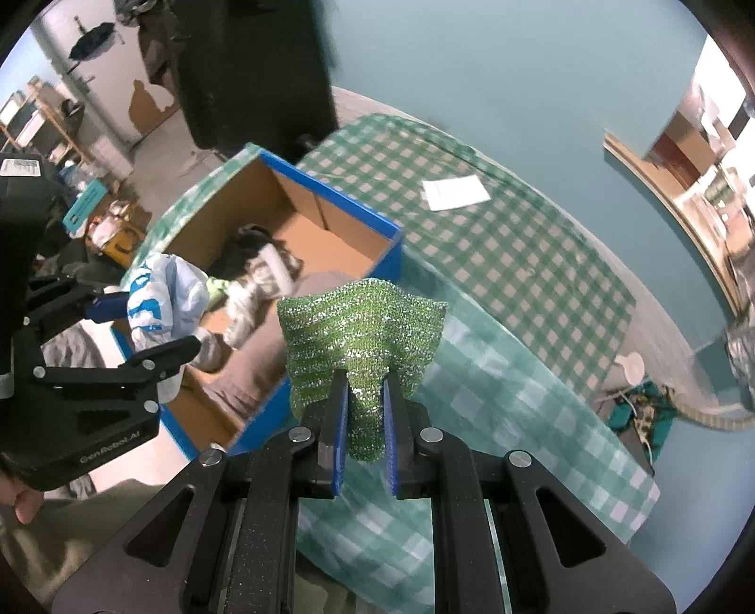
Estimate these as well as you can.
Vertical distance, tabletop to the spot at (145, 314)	0.225 m
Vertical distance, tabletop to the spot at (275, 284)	0.018 m
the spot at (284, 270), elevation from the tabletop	0.025 m
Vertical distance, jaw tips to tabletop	0.208 m
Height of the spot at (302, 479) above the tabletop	0.269 m
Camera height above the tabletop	0.342 m
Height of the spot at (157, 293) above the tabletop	0.225 m
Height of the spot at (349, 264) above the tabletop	0.000 m
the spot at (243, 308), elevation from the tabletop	0.032 m
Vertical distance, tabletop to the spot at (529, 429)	0.000 m
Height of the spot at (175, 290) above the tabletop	0.214 m
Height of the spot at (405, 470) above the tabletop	0.267 m
